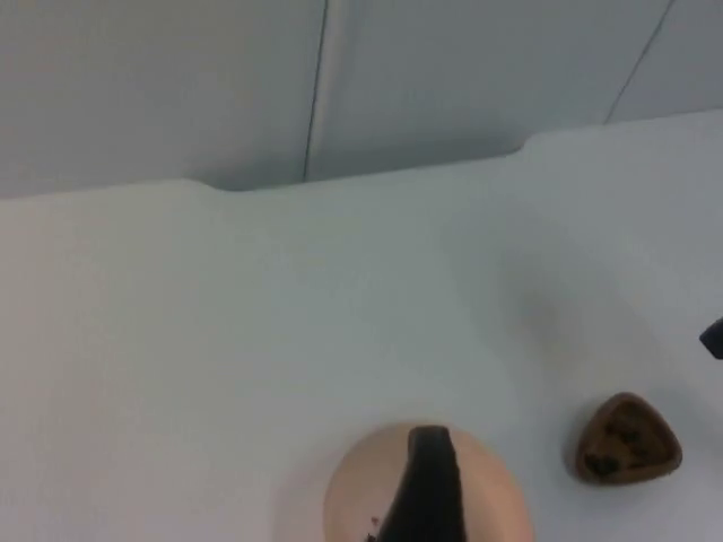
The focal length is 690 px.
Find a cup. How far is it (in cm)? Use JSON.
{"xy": [627, 438], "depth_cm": 60.2}
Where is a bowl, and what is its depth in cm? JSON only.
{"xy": [503, 501], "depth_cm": 49.5}
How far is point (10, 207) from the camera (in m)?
0.65
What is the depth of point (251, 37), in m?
0.59
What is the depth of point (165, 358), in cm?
57.8
